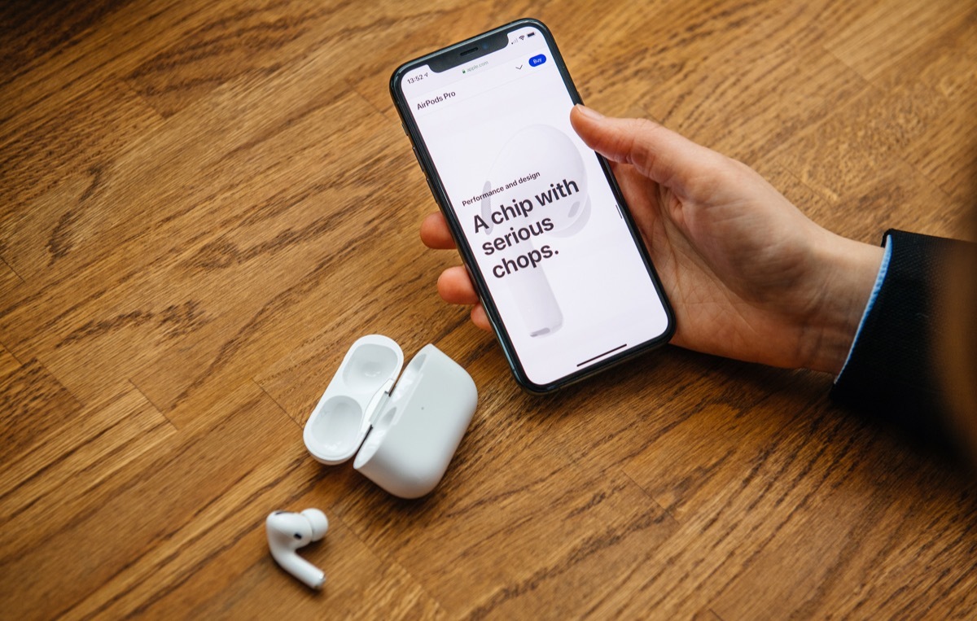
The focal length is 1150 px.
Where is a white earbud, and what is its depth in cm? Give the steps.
Pixel: (294, 539)
Opposite edges: (289, 512), (313, 588)
Size in the image = √((313 − 289)² + (588 − 512)²) = 80 px
Physical size ≈ 3.0 cm
Depth = focal length × physical size / size in the image = 1150 × 3.0 / 80 = 43.1 cm
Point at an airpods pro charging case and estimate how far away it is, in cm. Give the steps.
Pixel: (394, 416)
Opposite edges: (302, 434), (475, 400)
Size in the image = √((475 − 302)² + (434 − 400)²) = 176 px
Physical size ≈ 7.0 cm
Depth = focal length × physical size / size in the image = 1150 × 7.0 / 176 = 45.7 cm
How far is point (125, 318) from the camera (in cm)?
47.8
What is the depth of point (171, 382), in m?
0.469
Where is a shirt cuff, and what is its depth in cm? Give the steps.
Pixel: (871, 299)
Opposite edges: (836, 382), (891, 235)
Size in the image = √((891 − 836)² + (382 − 235)²) = 157 px
Physical size ≈ 6.4 cm
Depth = focal length × physical size / size in the image = 1150 × 6.4 / 157 = 46.9 cm
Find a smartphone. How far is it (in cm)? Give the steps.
Pixel: (531, 206)
Opposite edges: (457, 45), (604, 367)
Size in the image = √((604 − 457)² + (367 − 45)²) = 354 px
Physical size ≈ 15.2 cm
Depth = focal length × physical size / size in the image = 1150 × 15.2 / 354 = 49.4 cm
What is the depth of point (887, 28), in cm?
55.6
